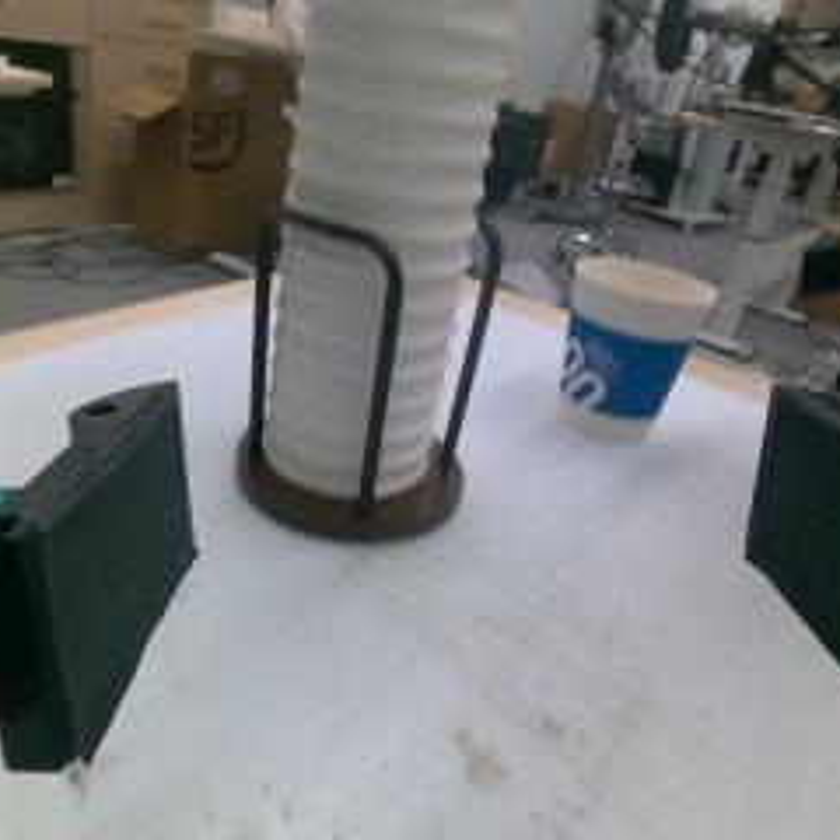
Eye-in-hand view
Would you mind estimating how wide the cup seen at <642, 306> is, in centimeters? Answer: 6.3 centimeters.
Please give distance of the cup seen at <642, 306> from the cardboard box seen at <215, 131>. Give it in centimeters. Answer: 234.0 centimeters.
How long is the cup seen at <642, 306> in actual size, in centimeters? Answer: 11.2 centimeters.
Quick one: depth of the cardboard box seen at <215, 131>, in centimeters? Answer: 244.7 centimeters.
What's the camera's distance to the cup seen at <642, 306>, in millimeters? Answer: 402 millimeters.
